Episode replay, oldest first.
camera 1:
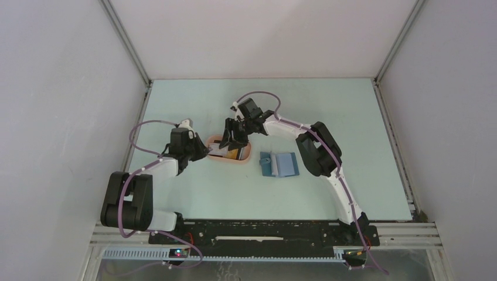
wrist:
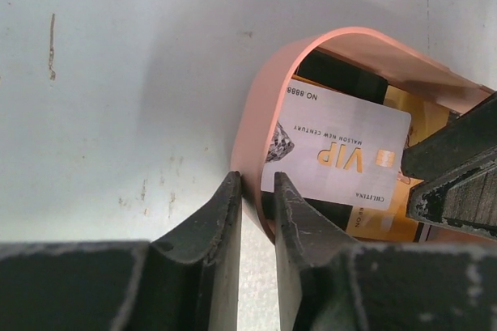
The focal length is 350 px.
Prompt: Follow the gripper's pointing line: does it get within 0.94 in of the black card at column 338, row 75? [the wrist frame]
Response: no

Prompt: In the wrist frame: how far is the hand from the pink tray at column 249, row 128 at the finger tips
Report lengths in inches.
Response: 0.9 in

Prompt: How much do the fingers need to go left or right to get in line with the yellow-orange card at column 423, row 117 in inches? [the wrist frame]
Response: right 3.7 in

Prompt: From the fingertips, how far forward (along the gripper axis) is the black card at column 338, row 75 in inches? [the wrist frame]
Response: 2.1 in

